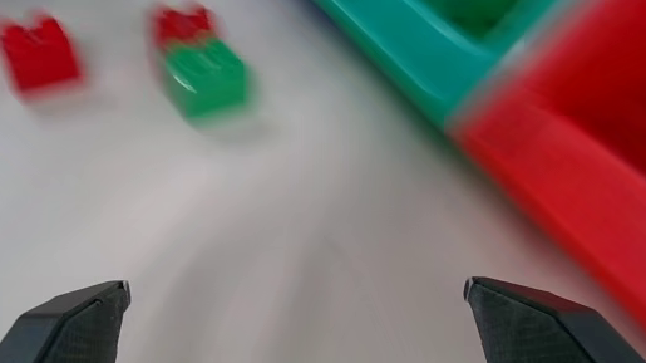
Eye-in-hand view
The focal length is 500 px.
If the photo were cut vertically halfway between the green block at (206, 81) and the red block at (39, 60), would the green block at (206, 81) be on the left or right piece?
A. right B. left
A.
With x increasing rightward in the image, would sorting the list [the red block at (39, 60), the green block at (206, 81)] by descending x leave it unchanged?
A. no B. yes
A.
